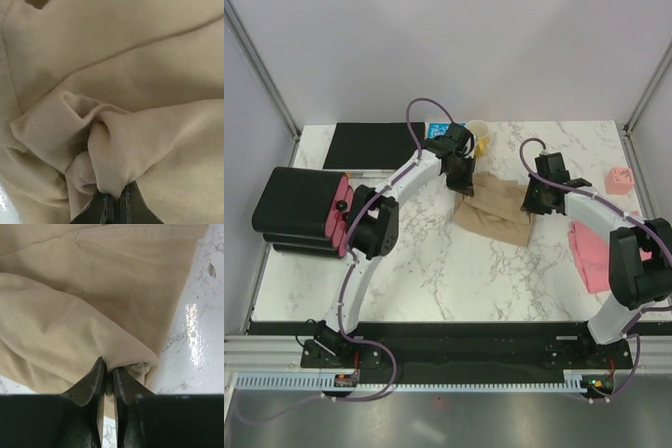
point-to-point distance the tan t-shirt at (202, 108)–the point at (52, 23): 7.2 centimetres
more distant of the tan t-shirt at (202, 108) / the point at (59, 210): the point at (59, 210)
the point at (183, 186) camera range: 14.9 centimetres
point-to-point distance the point at (100, 184)–the point at (66, 93): 4.1 centimetres
estimated depth of the point at (100, 184): 12.4 centimetres
the point at (183, 208) distance from viewpoint: 15.4 centimetres
